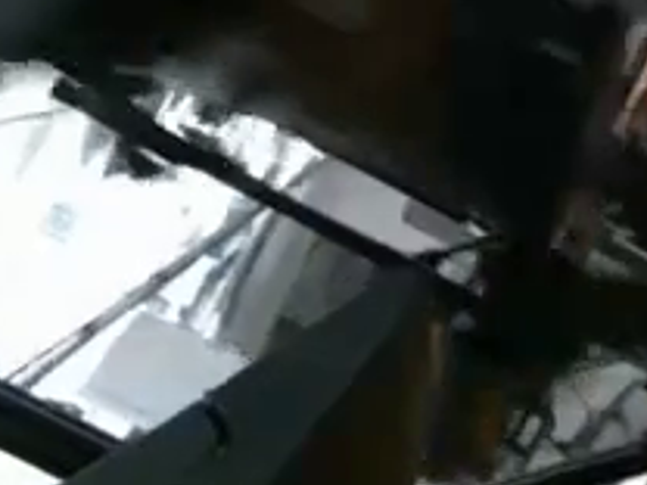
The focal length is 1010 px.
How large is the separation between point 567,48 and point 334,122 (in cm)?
5.5

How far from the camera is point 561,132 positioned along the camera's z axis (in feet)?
0.73

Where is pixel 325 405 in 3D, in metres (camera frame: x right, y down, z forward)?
(0.001, 0.012, 0.077)

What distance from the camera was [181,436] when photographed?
0.243 feet

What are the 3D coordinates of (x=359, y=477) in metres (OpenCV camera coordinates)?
(0.003, 0.018, 0.083)

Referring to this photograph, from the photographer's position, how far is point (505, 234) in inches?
8.81

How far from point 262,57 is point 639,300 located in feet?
0.33

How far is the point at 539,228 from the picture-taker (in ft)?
0.73

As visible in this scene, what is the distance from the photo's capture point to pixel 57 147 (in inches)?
171.74

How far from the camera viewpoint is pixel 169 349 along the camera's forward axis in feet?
14.64

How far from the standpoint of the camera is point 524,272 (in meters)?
0.22

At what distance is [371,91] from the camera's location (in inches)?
8.67

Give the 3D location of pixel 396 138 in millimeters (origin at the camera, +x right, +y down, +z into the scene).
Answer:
(16, -23, 222)

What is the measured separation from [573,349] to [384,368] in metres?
0.15

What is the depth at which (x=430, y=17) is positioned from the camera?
0.22m
